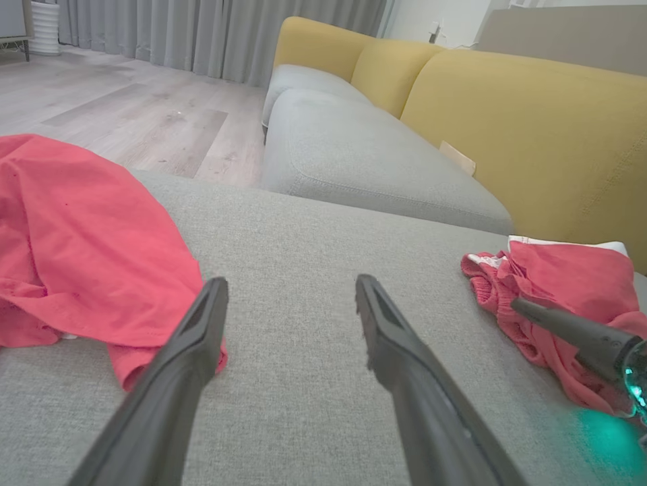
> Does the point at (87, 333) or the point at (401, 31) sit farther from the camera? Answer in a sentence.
The point at (401, 31) is more distant.
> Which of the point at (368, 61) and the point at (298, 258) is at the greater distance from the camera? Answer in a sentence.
That would be the point at (368, 61).
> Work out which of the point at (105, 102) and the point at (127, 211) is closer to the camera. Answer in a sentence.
The point at (127, 211) is nearer the lens.
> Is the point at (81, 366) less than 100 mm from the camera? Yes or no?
no
